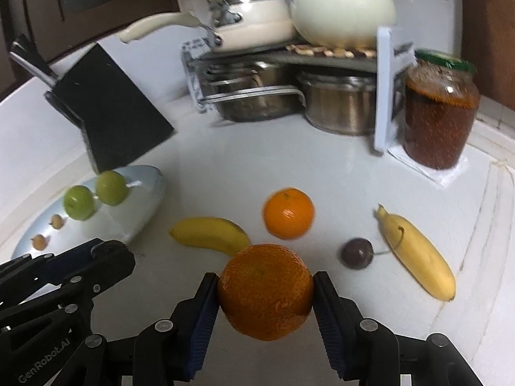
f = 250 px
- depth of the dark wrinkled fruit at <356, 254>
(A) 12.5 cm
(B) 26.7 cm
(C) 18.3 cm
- (C) 18.3 cm
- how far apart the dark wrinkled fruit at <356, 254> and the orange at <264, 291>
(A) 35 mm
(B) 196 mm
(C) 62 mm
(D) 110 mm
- (D) 110 mm
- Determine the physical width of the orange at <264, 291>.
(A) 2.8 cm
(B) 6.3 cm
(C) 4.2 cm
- (C) 4.2 cm
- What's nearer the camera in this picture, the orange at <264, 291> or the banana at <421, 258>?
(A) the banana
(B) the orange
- (B) the orange
